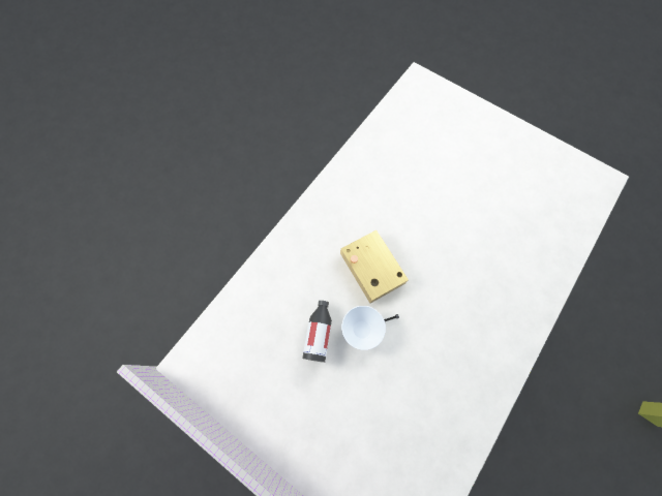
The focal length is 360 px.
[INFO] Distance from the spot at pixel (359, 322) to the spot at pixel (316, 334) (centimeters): 13.9
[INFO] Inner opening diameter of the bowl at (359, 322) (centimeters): 11.3
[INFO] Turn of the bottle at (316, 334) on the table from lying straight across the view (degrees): 81
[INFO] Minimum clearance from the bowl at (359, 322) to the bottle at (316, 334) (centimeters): 3.2
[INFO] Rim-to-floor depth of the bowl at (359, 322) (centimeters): 4.9
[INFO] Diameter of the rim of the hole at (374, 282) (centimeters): 2.4
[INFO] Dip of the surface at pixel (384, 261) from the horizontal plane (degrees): 0
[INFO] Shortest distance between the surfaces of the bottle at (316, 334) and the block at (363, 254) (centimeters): 10.4
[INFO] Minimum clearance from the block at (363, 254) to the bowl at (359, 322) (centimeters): 2.0
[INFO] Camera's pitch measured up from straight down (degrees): 20
